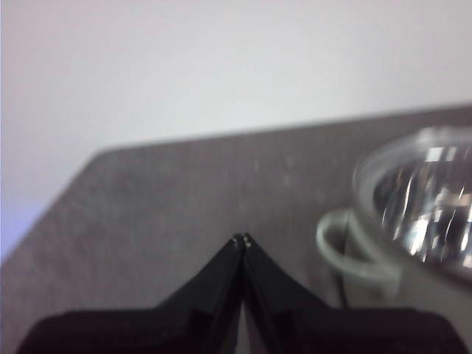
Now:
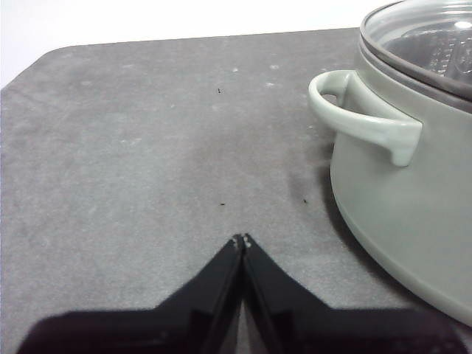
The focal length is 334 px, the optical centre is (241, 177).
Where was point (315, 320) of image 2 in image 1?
on the gripper
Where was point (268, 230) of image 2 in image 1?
hidden
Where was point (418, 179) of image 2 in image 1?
hidden
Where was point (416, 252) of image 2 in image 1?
out of view
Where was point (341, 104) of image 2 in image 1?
[343, 239]
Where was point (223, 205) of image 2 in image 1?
hidden
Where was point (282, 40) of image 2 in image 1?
[296, 136]
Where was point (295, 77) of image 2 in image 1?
[309, 175]
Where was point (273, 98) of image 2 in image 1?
[291, 198]
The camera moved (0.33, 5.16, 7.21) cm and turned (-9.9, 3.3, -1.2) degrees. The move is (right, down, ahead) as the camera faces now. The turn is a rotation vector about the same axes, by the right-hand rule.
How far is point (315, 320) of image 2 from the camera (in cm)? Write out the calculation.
Match in image 1: it moves with the camera, so can't triangulate
Depth ~ 5.5 cm
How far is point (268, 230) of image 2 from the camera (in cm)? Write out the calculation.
Match in image 1: hidden, so can't triangulate
Depth ~ 27.3 cm
